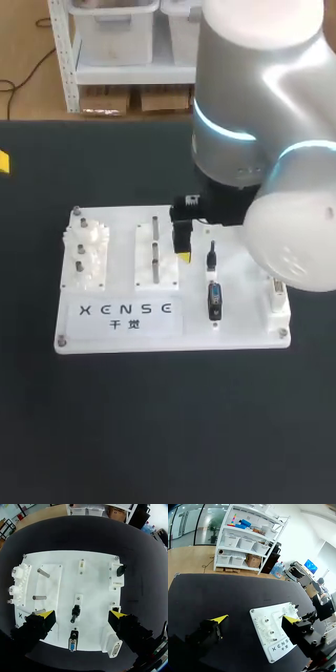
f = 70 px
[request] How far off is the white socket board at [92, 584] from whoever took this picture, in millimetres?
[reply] 160 millimeters
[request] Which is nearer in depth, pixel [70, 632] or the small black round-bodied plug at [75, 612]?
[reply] the small black round-bodied plug at [75, 612]
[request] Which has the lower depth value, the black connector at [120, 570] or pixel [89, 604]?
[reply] the black connector at [120, 570]
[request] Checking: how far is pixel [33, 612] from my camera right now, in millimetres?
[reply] 105 millimeters
